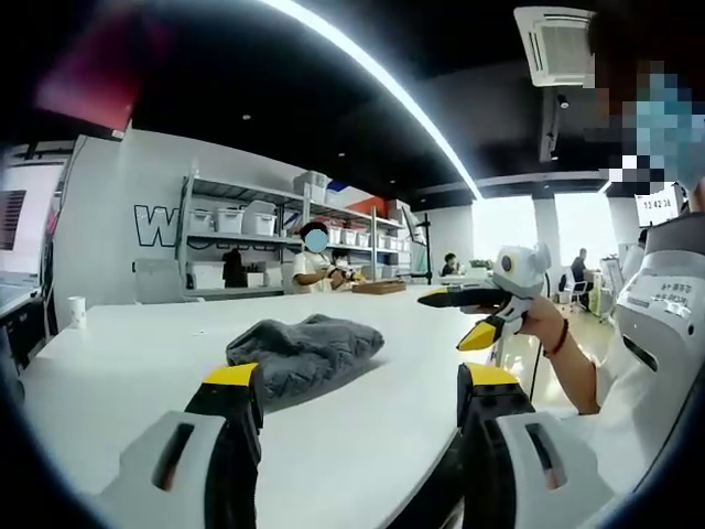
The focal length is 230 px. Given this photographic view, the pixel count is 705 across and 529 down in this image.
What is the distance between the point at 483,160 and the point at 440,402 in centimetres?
466.3

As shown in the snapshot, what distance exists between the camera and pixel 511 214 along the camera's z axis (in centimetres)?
451.3

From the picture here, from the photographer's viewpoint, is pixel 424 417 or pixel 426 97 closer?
pixel 424 417

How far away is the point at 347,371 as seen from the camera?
0.339 metres

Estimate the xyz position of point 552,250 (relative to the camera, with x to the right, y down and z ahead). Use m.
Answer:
(4.477, -0.316, 3.905)

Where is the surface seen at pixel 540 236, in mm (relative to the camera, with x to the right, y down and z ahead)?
(4261, -652, 4121)

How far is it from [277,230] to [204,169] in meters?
1.369

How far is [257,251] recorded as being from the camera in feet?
9.482

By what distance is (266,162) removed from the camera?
3.036 meters

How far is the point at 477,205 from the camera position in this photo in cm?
499.9

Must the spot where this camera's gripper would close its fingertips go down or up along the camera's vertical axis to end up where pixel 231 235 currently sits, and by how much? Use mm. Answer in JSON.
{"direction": "up", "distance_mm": 346}

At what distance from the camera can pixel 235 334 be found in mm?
534

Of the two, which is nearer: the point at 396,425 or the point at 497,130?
the point at 396,425

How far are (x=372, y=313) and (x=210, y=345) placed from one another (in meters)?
0.601

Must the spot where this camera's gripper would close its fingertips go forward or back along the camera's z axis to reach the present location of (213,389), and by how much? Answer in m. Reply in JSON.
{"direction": "back", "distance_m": 0.050}

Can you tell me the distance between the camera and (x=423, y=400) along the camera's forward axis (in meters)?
0.261

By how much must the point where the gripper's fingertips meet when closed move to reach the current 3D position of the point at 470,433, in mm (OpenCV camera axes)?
(44, 10, -65)

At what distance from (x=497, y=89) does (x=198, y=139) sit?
3.824m

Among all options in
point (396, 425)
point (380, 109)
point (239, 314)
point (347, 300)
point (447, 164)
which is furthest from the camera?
point (447, 164)

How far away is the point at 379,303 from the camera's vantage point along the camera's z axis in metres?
1.159

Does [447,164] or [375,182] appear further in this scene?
[375,182]

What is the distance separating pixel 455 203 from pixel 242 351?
578.7cm

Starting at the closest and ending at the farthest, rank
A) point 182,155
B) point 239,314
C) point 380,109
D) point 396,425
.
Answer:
point 396,425, point 239,314, point 182,155, point 380,109

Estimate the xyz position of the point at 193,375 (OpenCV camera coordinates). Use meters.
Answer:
(-0.264, 0.179, 0.275)

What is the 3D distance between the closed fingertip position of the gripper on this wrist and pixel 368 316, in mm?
719

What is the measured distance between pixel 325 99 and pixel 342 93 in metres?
0.232

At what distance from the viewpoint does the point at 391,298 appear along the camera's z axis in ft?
4.395
